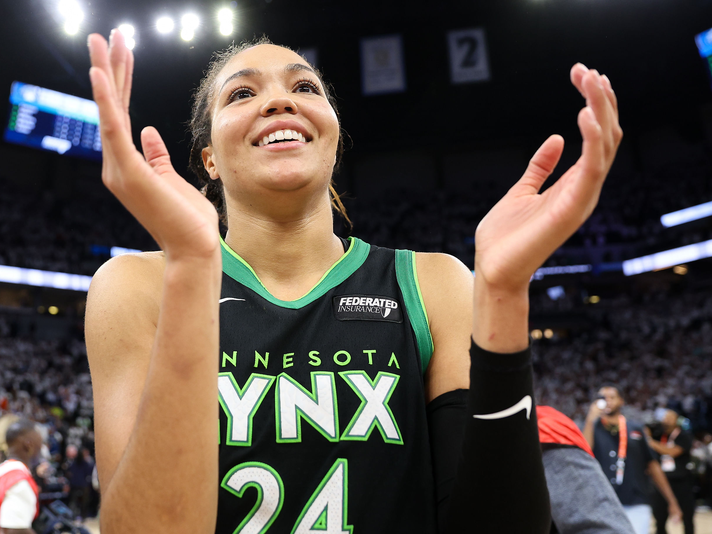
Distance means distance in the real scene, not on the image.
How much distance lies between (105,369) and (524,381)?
0.80 meters

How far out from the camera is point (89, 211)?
75.4ft

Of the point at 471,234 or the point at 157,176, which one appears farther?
the point at 471,234

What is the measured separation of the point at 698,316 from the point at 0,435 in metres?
20.2

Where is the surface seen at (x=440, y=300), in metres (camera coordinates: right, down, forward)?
(0.20, 0.08, 1.39)

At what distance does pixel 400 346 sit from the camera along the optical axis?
51.4 inches

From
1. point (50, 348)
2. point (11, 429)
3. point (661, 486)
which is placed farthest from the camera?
point (50, 348)

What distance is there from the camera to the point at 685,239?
21.4m

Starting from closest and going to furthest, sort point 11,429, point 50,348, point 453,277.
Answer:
point 453,277 → point 11,429 → point 50,348

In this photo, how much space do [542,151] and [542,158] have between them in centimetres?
1

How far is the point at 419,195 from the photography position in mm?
24341

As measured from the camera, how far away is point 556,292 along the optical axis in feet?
80.7

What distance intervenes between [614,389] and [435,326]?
467 cm

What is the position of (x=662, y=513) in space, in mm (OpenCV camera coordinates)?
(3321, 2665, 6459)

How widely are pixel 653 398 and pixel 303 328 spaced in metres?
16.2

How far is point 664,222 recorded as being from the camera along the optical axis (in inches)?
887

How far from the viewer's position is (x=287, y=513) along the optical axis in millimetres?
1112

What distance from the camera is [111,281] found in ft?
4.08

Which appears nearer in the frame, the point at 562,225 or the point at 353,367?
the point at 562,225

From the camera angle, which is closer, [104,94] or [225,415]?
[104,94]

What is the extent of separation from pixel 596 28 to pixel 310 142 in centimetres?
1811

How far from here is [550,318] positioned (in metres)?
22.7

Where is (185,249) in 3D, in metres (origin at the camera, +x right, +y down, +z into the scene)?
(-0.27, -0.03, 0.91)
